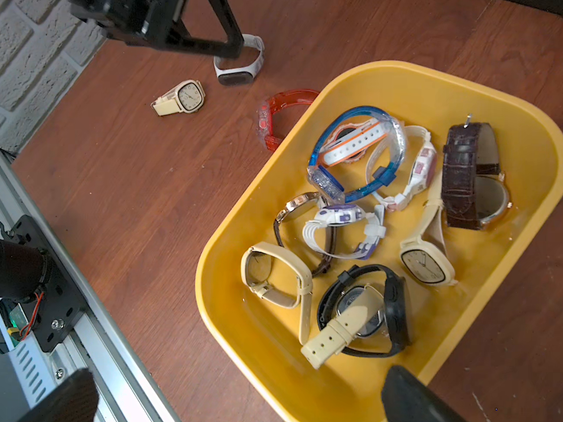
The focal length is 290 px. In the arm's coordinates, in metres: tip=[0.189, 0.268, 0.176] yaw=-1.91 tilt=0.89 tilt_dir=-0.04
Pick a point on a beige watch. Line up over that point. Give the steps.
Beige watch: at (256, 262)
Spot straight below the gripper: (314, 360)
Offset right in the picture ≈ -0.044 m
Offset up in the picture ≈ 0.077 m
Picture right, in the arm's axes = (cos(yaw), sin(yaw)) = (cos(-1.91), sin(-1.91)) = (-0.333, -0.943)
Picture up, in the arm's axes = (-sin(yaw), cos(yaw)) = (0.943, -0.333)
Move = offset right * picture right + offset up * picture up = -0.044 * (-0.333, -0.943) + 0.077 * (0.943, -0.333) = (0.087, 0.016) m
New position = tip + move = (0.189, 0.268) + (0.087, 0.016) = (0.276, 0.284) m
Length of the move = sqrt(0.087^2 + 0.016^2) = 0.088 m
Lined up to begin with (within 0.02 m)? 0.088 >= 0.02, so no
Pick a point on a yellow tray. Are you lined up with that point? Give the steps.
Yellow tray: at (328, 403)
Spot straight below the gripper: (314, 360)
Offset right in the picture ≈ 0.012 m
Offset up in the picture ≈ -0.024 m
Picture right, in the arm's axes = (cos(yaw), sin(yaw)) = (cos(-1.91), sin(-1.91)) = (-0.333, -0.943)
Picture up, in the arm's axes = (-sin(yaw), cos(yaw)) = (0.943, -0.333)
Move = offset right * picture right + offset up * picture up = 0.012 * (-0.333, -0.943) + (-0.024) * (0.943, -0.333) = (-0.027, -0.003) m
New position = tip + move = (0.189, 0.268) + (-0.027, -0.003) = (0.162, 0.265) m
Length of the move = sqrt((-0.027)^2 + (-0.003)^2) = 0.027 m
Lined up (within 0.02 m)? 0.027 >= 0.02, so no
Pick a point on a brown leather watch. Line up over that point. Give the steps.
Brown leather watch: at (470, 161)
Spot straight below the gripper: (314, 360)
Offset right in the picture ≈ 0.117 m
Offset up in the picture ≈ 0.117 m
Picture right, in the arm's axes = (cos(yaw), sin(yaw)) = (cos(-1.91), sin(-1.91)) = (-0.333, -0.943)
Picture up, in the arm's axes = (-sin(yaw), cos(yaw)) = (0.943, -0.333)
Move = offset right * picture right + offset up * picture up = 0.117 * (-0.333, -0.943) + 0.117 * (0.943, -0.333) = (0.071, -0.149) m
New position = tip + move = (0.189, 0.268) + (0.071, -0.149) = (0.260, 0.119) m
Length of the move = sqrt(0.071^2 + (-0.149)^2) = 0.165 m
Lined up to begin with (within 0.02 m)? 0.165 >= 0.02, so no
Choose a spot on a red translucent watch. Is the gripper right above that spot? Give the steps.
Red translucent watch: at (302, 96)
Spot straight below the gripper: (314, 360)
Offset right in the picture ≈ 0.008 m (as if seen from straight overhead; perspective puts the point's pixel left of the landing spot)
Offset up in the picture ≈ 0.244 m
Picture right, in the arm's axes = (cos(yaw), sin(yaw)) = (cos(-1.91), sin(-1.91)) = (-0.333, -0.943)
Picture up, in the arm's axes = (-sin(yaw), cos(yaw)) = (0.943, -0.333)
Move = offset right * picture right + offset up * picture up = 0.008 * (-0.333, -0.943) + 0.244 * (0.943, -0.333) = (0.227, -0.089) m
New position = tip + move = (0.189, 0.268) + (0.227, -0.089) = (0.416, 0.179) m
Length of the move = sqrt(0.227^2 + (-0.089)^2) = 0.244 m
Lined up (within 0.02 m)? 0.244 >= 0.02, so no
